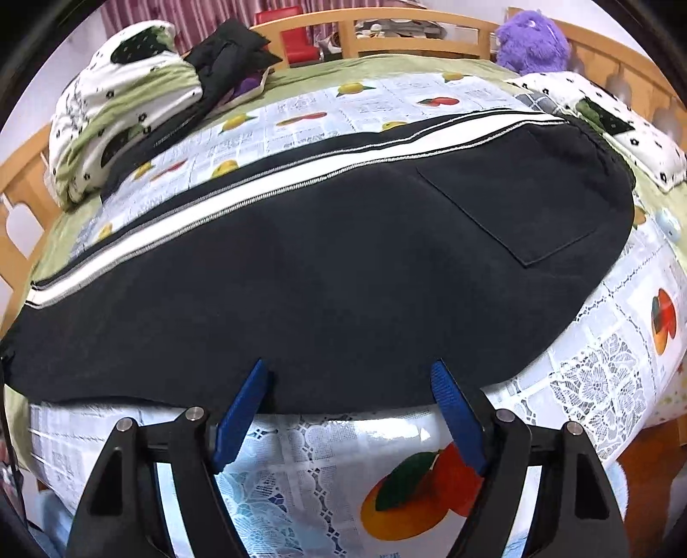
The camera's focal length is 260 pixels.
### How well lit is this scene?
The scene is brightly lit, with a shiny reflection on the plastic-looking covering near the gripper.

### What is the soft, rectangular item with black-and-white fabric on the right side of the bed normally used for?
It looks like a pillow, which is normally used to rest the head on.

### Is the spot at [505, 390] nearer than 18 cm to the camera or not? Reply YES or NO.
YES

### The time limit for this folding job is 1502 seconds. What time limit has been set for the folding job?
1502 seconds

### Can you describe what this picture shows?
A wide-angle view shows a black garment with a white stripe spread over a fruit-patterned covering, with two gripper fingers in front and wooden rails, bedding and a purple fluffy item behind.

